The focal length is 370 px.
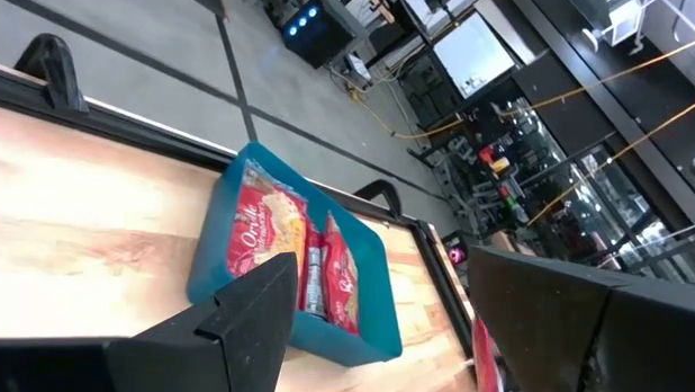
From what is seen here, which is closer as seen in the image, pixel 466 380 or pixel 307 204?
pixel 307 204

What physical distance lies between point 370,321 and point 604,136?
3.618m

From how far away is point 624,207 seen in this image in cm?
310.1

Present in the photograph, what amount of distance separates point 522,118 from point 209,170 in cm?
352.8

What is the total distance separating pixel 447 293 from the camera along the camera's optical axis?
0.842m

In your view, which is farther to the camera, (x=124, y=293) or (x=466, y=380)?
(x=466, y=380)

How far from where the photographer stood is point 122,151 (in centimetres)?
38.0

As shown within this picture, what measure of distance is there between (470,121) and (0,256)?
3.675 m

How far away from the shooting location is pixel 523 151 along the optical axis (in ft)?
11.103

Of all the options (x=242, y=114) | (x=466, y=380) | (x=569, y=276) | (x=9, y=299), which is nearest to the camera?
(x=569, y=276)

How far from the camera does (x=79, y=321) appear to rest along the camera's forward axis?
0.889ft

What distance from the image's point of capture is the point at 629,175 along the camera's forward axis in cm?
313.0

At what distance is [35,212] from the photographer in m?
0.286

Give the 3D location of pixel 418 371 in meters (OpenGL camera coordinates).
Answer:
(0.122, -0.298, -0.614)

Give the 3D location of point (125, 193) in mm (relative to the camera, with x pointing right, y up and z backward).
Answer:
(-220, 3, -359)

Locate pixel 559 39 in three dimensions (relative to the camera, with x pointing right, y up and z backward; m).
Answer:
(1.991, 1.462, -3.405)

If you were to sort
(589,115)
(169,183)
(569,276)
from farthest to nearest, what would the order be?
(589,115)
(169,183)
(569,276)

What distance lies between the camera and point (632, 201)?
3093 millimetres

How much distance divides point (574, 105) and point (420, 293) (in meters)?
3.351

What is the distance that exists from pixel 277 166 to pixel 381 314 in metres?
0.238

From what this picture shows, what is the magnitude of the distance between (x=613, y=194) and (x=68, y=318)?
382.5cm

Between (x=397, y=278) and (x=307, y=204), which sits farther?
(x=397, y=278)

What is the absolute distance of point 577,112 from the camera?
10.873 feet
